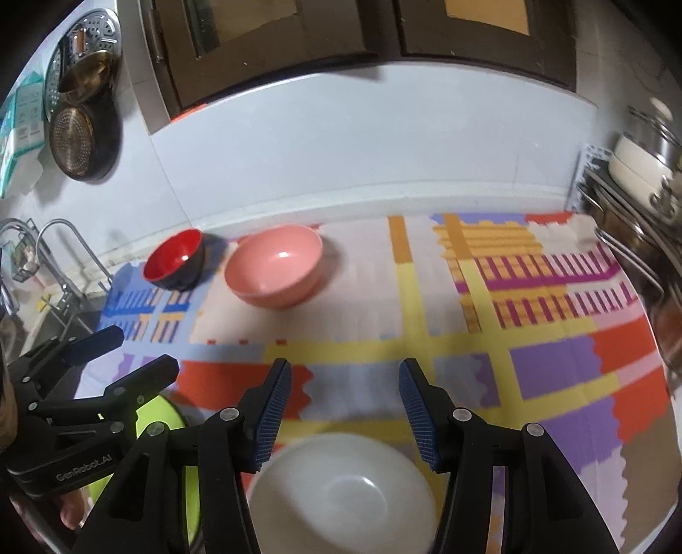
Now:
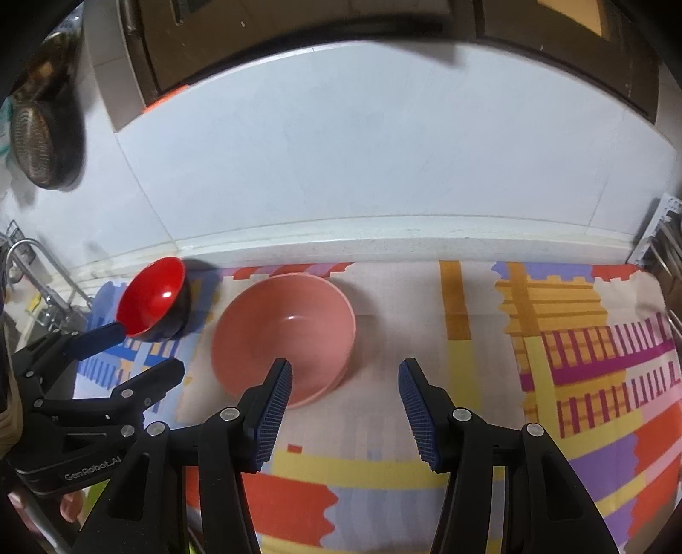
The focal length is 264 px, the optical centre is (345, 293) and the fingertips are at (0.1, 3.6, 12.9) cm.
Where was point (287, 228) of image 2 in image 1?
[277, 202]
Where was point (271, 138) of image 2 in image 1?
[264, 140]
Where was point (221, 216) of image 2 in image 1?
[228, 197]
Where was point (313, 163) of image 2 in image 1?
[292, 154]
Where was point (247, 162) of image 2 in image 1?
[248, 156]
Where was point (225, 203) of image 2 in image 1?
[232, 186]
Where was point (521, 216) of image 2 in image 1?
[449, 178]
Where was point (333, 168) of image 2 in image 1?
[306, 157]
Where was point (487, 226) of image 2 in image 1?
[422, 188]
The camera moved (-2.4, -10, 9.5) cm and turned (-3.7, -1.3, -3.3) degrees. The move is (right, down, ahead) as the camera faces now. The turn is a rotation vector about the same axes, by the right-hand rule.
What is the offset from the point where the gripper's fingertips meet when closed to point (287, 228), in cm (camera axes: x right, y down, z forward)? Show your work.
Same point in image 1: (277, 202)
Lens distortion: too large to triangulate
Depth by eye ≈ 29.0 cm
Right of the camera ≈ -6.5 cm
Down from the camera ≈ -7.4 cm
Offset = (right, down, depth) - fingertips = (-6.5, -7.4, 29.0) - (0.1, 3.6, 12.9) = (-6.6, -11.0, 16.1) cm
Would the fingertips close on that exact spot? no
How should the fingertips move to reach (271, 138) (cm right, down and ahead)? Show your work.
Same point in image 1: (264, 140)
Lens distortion: too large to triangulate
Depth by eye ≈ 20.5 cm
Right of the camera ≈ -6.8 cm
Down from the camera ≈ -14.2 cm
Offset = (right, down, depth) - fingertips = (-6.8, -14.2, 20.5) - (0.1, 3.6, 12.9) = (-6.9, -17.8, 7.6) cm
Would the fingertips close on that exact spot? no
